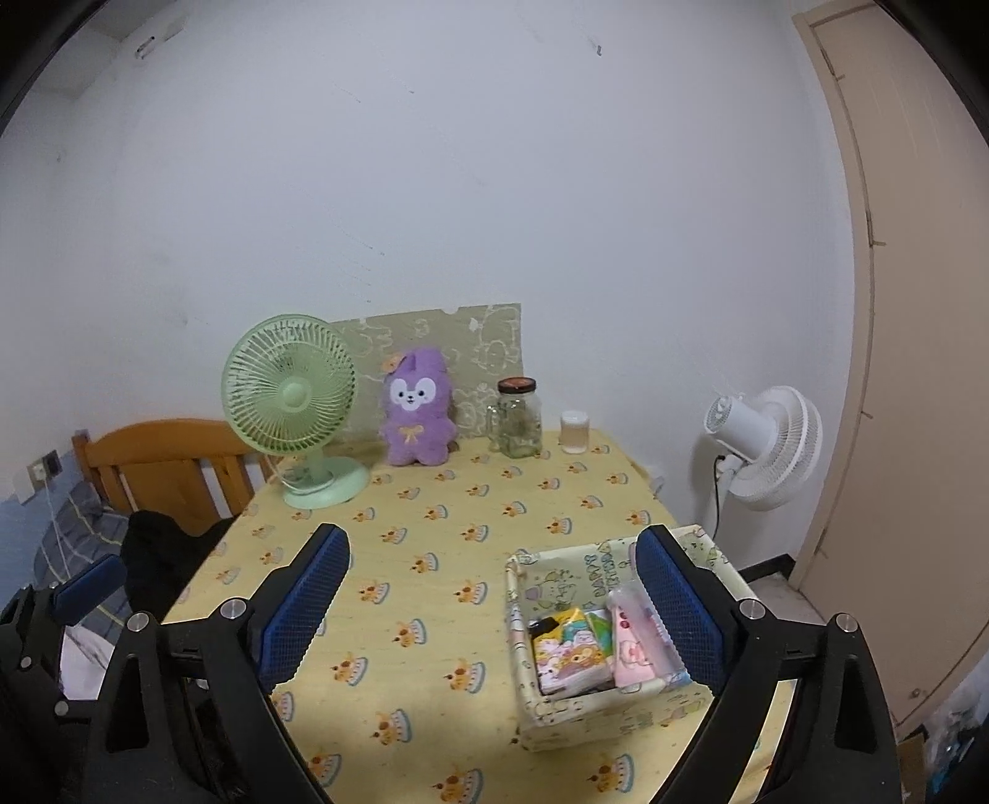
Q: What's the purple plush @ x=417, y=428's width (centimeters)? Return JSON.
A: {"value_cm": 12.2}
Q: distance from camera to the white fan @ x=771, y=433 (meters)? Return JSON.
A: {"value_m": 0.648}
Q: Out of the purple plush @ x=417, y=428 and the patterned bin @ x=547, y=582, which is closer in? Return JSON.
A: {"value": "patterned bin"}
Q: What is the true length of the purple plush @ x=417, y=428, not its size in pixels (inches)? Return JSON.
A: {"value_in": 8.5}
